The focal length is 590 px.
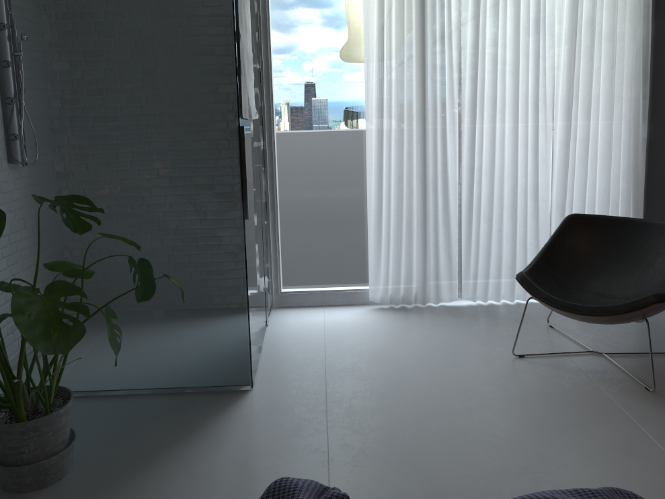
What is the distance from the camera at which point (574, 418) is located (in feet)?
8.55

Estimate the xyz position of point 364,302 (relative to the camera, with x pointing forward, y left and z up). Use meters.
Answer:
(4.13, -0.22, -0.36)

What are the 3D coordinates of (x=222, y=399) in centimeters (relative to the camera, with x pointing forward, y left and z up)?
(287, 52, -70)

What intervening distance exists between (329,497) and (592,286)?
8.27ft

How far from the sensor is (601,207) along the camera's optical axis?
3954mm

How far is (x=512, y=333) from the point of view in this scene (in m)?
3.55

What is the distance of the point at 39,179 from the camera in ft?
8.85

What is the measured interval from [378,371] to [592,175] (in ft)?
6.60

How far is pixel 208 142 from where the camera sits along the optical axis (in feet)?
8.78

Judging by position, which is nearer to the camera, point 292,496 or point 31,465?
point 292,496

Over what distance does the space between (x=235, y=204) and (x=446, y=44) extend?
187 centimetres

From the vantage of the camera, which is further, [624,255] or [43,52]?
[624,255]

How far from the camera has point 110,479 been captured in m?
2.28

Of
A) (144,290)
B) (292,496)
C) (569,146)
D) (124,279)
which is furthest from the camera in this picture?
(569,146)

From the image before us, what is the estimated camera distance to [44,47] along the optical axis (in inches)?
101

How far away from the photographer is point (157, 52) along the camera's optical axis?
2.58 metres

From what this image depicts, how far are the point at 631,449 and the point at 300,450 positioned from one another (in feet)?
4.21

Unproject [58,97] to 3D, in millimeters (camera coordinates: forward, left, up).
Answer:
(2615, 1227, 679)

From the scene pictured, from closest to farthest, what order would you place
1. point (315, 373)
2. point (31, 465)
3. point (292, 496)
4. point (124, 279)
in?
point (292, 496), point (31, 465), point (124, 279), point (315, 373)

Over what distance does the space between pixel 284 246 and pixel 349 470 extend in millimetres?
2016

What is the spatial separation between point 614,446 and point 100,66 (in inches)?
105

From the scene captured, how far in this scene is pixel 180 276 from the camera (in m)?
2.82

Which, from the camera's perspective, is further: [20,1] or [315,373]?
[315,373]
